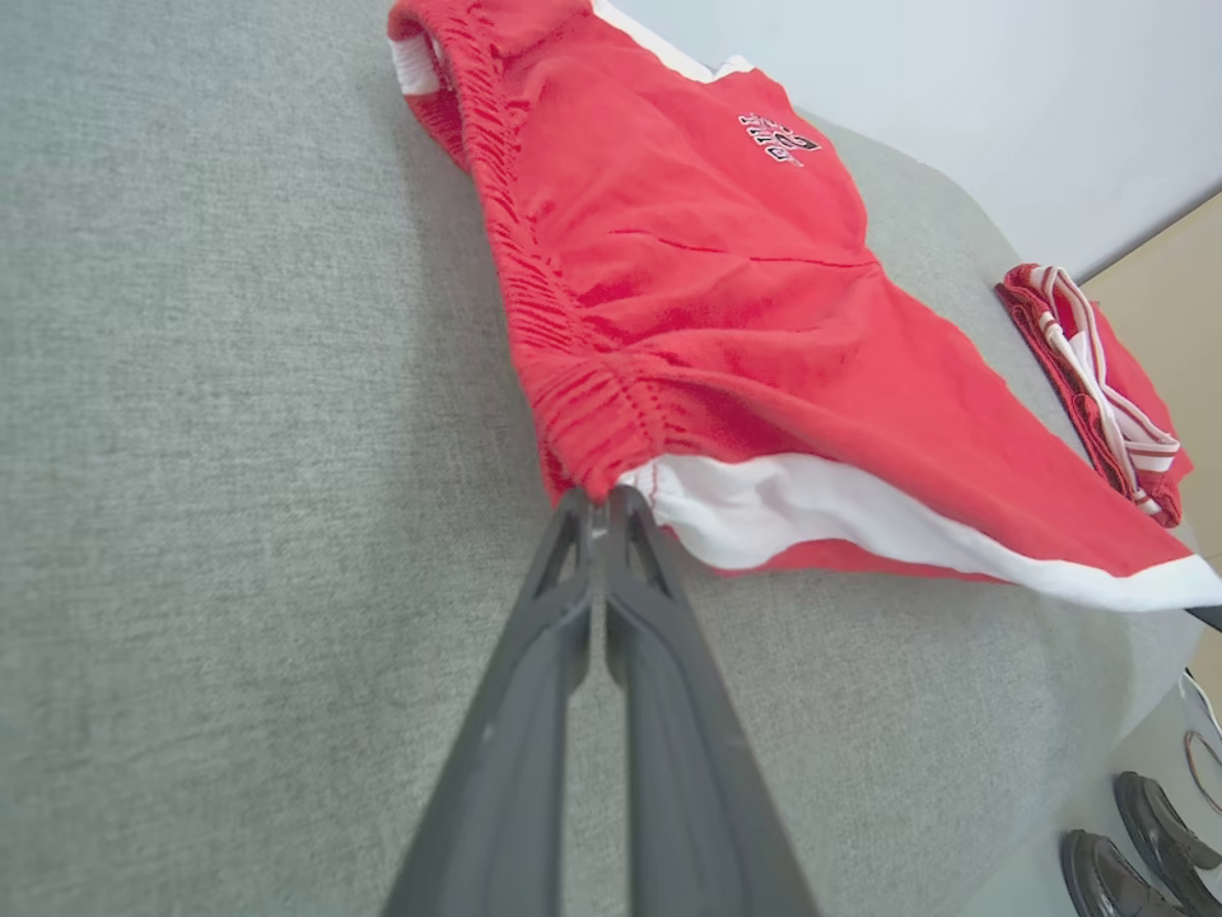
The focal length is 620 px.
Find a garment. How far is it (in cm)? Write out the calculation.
Position in the image: (1097, 377)
Opposite edges: (1033, 263), (1178, 522)
Span in the image = sqrt((1178 - 1033)^2 + (522 - 263)^2) = 297 px
True span ≈ 18.8 cm
Distance from the camera = focal length * true span / span in the image = 620 * 18.8 / 297 = 39.2 cm
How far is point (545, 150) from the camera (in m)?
0.189
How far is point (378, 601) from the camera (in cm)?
13.0
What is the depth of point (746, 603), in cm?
18.1
